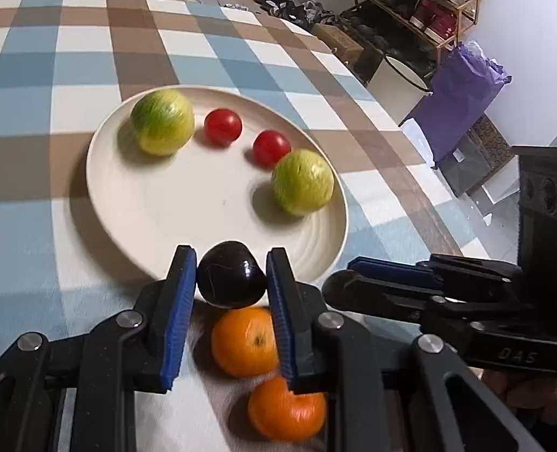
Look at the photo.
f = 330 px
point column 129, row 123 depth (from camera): 23.0 centimetres.
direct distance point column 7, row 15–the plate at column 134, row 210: 33.7 centimetres.
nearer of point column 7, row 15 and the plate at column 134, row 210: The plate at column 134, row 210.
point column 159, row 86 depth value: 29.0 centimetres.
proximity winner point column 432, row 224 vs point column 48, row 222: Point column 48, row 222.
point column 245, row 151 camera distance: 28.2 centimetres.
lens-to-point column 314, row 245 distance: 25.4 centimetres.
